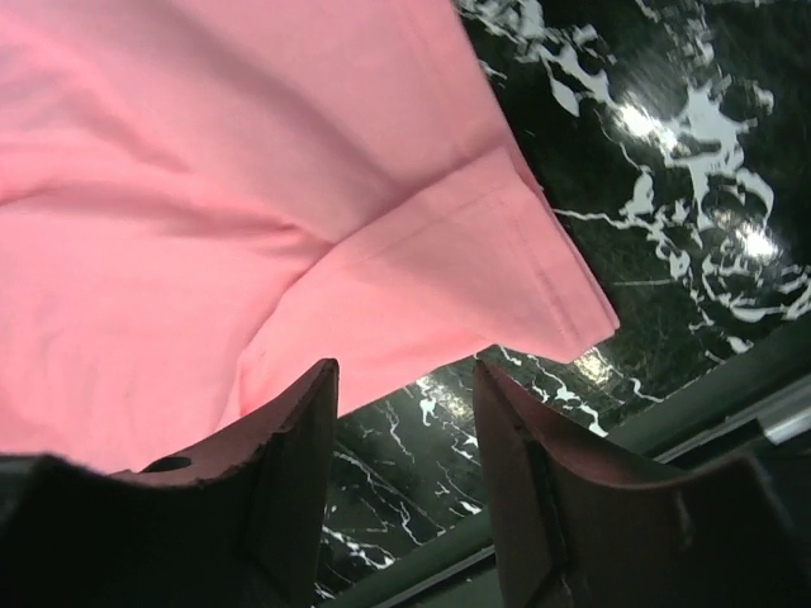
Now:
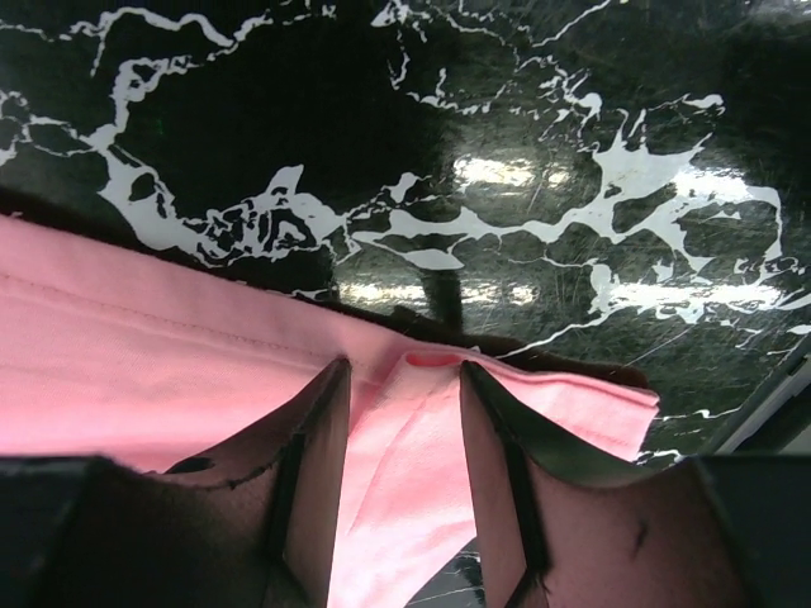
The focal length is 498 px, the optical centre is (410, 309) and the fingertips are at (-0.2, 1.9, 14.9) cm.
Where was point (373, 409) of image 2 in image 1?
[456, 170]
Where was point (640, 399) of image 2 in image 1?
[609, 310]
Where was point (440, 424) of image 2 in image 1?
[484, 223]
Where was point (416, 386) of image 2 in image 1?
[491, 175]
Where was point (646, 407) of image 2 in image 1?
[609, 319]
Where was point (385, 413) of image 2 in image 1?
[460, 182]
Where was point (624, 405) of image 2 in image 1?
[596, 304]
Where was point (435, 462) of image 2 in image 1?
[462, 254]
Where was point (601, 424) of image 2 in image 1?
[573, 309]
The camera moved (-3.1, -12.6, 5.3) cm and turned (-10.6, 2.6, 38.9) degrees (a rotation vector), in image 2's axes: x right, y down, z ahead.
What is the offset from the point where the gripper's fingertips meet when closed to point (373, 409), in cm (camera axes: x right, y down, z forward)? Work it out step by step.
Same point in image 1: (456, 170)
Lens distortion: small
With the camera's turn undone = (456, 170) rotated by (10.6, -2.6, -38.9) degrees = (301, 81)
Disparity in y = 81 - 409 = -328 px
Pixels from centre = 81 - 309 = -228 px
Depth = (focal length * move down - pixels from centre * move ahead) / disparity = (498 * (-12.6) - (-228) * 5.3) / (-328) = (-6274.8 - (-1208.4)) / (-328) = -5066.4 / (-328) = 15.4 cm
Right of the camera = (x - centre x) * depth / focal length = (373 - 410) * 15.4 / 498 = -1.1 cm
Down from the camera = (y - centre y) * depth / focal length = (409 - 309) * 15.4 / 498 = 3.1 cm
From the fingertips = (right, down, depth) - fingertips = (-1.1, 3.1, 15.4) - (-0.2, 1.9, 14.9) = (-0.9, 1.2, 0.5) cm
Between the fingers? maybe
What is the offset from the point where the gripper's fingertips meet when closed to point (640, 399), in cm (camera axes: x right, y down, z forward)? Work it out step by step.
Same point in image 1: (609, 310)
Lens distortion: small
With the camera's turn undone = (609, 310) rotated by (10.6, -2.6, -38.9) degrees = (517, 102)
Disparity in y = 102 - 399 = -297 px
Pixels from centre = 102 - 309 = -207 px
Depth = (focal length * move down - pixels from centre * move ahead) / disparity = (498 * (-12.6) - (-207) * 5.3) / (-297) = (-6274.8 - (-1097.1)) / (-297) = -5177.7 / (-297) = 17.4 cm
Right of the camera = (x - centre x) * depth / focal length = (640 - 410) * 17.4 / 498 = 8.0 cm
Down from the camera = (y - centre y) * depth / focal length = (399 - 309) * 17.4 / 498 = 3.1 cm
From the fingertips = (right, down, depth) - fingertips = (8.0, 3.1, 17.4) - (-0.2, 1.9, 14.9) = (8.2, 1.2, 2.5) cm
Between the fingers? no
